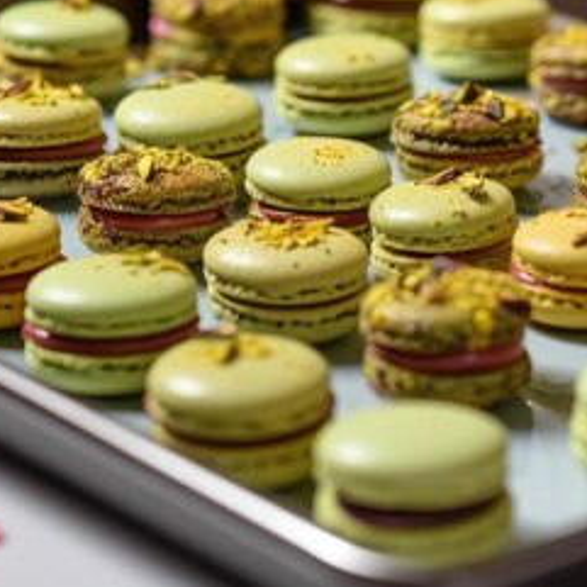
**Question:** Measure the macaron filling at (108, 344) for me, longest side. I need it in mm.
**Answer:** 43 mm

**Question:** distance from camera to the macaron filling at (108, 344)? I need it in mm.
**Answer:** 954 mm

